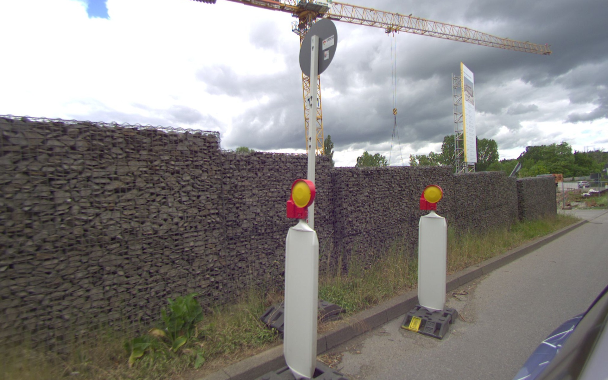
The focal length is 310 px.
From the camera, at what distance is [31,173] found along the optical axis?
2.42 metres

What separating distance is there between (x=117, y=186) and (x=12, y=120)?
2.76ft

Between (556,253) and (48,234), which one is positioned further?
(556,253)

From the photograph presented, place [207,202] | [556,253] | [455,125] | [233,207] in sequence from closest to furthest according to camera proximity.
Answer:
[207,202]
[233,207]
[556,253]
[455,125]

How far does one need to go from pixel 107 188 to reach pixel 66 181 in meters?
0.29

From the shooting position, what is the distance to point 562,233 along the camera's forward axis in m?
10.1

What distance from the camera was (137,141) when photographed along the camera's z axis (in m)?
2.93

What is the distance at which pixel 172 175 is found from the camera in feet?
10.3

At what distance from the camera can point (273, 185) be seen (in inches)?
165

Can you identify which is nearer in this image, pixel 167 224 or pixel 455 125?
pixel 167 224

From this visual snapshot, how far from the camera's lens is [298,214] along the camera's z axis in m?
4.49

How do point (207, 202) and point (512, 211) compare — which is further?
point (512, 211)

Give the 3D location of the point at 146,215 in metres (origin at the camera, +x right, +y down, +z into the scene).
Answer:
(-1.45, 0.26, 2.97)

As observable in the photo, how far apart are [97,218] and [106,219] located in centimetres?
7

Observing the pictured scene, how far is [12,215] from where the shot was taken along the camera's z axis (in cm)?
234

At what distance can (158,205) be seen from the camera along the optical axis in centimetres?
303

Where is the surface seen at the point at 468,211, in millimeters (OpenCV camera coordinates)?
(4210, 599, 7844)

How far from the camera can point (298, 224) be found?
14.5ft

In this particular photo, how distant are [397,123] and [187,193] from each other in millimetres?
47184

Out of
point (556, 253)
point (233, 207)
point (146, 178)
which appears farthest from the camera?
point (556, 253)

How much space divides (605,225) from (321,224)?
14.1m

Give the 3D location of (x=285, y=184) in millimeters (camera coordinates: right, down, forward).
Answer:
(-201, -23, 4358)

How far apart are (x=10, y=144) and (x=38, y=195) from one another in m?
0.40
